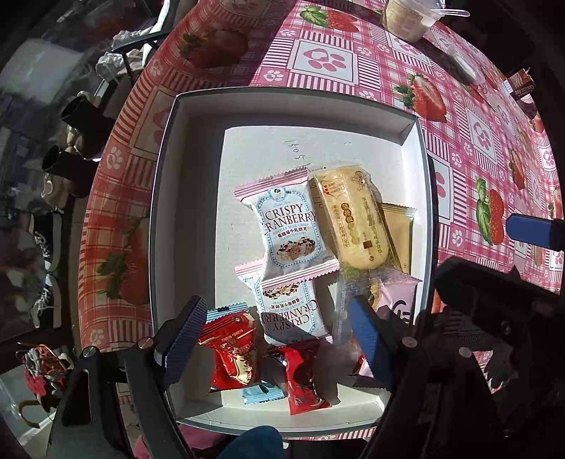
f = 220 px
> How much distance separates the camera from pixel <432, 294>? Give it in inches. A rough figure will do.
Its depth is about 7 in.
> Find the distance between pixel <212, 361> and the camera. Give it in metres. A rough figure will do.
Somewhere near 0.17 m.
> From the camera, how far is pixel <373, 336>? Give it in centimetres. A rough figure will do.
I'd estimate 8 cm.
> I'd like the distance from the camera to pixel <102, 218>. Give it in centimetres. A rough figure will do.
13 cm from the camera.
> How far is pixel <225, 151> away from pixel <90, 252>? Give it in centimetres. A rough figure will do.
They're about 14 cm apart.
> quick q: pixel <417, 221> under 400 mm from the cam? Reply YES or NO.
YES
